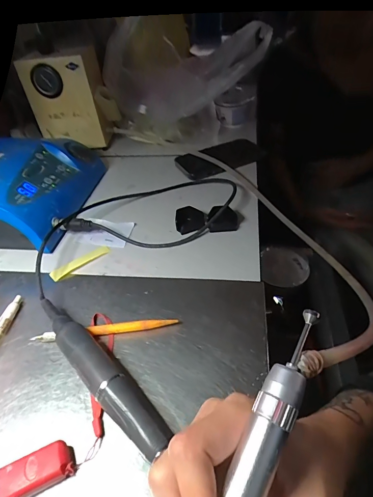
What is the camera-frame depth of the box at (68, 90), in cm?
60.7
